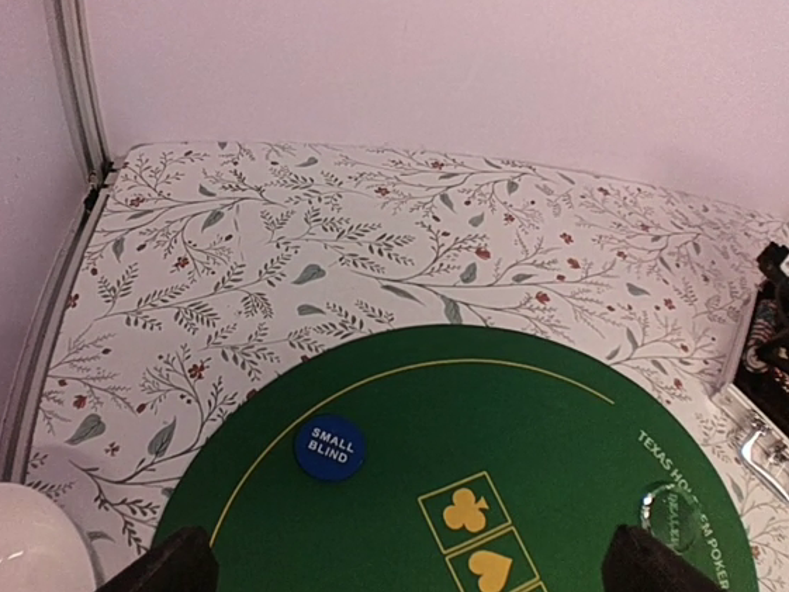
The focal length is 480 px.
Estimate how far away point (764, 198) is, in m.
0.700
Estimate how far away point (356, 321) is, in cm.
39.3
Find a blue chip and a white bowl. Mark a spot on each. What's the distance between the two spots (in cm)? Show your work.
Blue chip: pixel (329, 445), depth ≈ 31.9 cm
White bowl: pixel (26, 557), depth ≈ 20.3 cm
Offset in the image plane ≈ 19.1 cm
Depth offset = 31.9 − 20.3 = 11.6 cm
Straight-line distance = √(offset in the image plane² + depth offset²) = √(19.1² + 11.6²) = 22.3 cm
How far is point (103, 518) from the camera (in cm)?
25.4
